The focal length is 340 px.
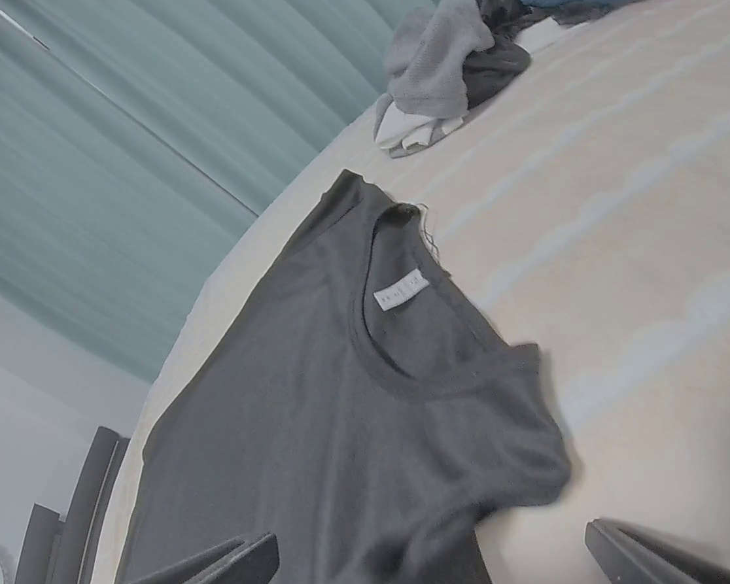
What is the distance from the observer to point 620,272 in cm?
10.9

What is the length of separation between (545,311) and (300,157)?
156.7 centimetres

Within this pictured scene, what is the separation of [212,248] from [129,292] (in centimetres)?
66.2

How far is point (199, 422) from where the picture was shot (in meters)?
0.363

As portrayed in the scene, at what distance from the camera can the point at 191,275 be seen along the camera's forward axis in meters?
1.837

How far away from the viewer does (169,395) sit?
68.4cm

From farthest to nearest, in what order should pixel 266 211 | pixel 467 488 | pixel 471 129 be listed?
pixel 266 211
pixel 471 129
pixel 467 488

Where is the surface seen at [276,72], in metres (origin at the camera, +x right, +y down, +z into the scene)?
(-0.384, -0.912, 1.325)

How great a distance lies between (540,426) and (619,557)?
49mm

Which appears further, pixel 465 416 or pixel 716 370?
pixel 465 416

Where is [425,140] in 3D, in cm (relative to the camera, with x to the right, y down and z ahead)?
(6.1, -16.5, 35.9)

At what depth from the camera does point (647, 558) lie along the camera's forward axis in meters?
0.042

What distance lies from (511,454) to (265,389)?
0.215 m

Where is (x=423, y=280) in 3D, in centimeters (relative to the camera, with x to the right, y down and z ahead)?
(3.3, -0.7, 19.5)

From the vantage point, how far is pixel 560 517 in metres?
0.073

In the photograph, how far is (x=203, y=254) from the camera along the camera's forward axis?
176.7 centimetres

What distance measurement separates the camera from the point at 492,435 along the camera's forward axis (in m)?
0.105

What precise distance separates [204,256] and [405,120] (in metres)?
1.671

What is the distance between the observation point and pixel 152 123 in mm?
1399

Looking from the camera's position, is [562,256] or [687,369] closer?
[687,369]

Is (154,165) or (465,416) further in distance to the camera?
(154,165)

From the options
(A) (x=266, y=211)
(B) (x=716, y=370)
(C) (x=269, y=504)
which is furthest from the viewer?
(A) (x=266, y=211)

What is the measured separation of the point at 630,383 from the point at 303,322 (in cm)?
24.2
